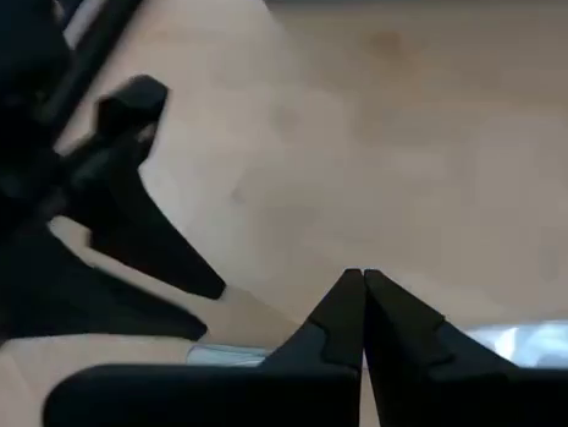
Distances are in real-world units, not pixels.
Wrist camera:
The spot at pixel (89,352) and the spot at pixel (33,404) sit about 7 cm from each other.
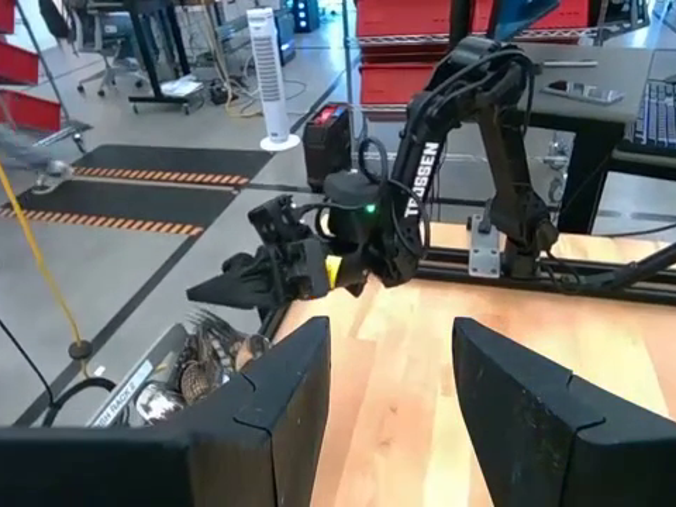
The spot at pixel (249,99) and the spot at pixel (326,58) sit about 119 cm from each other.
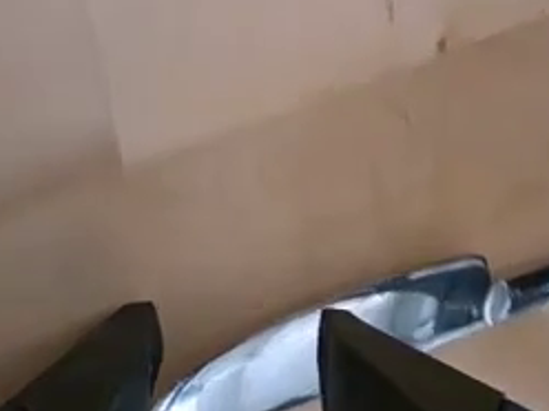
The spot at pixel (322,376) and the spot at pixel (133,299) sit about 3 cm from each other.
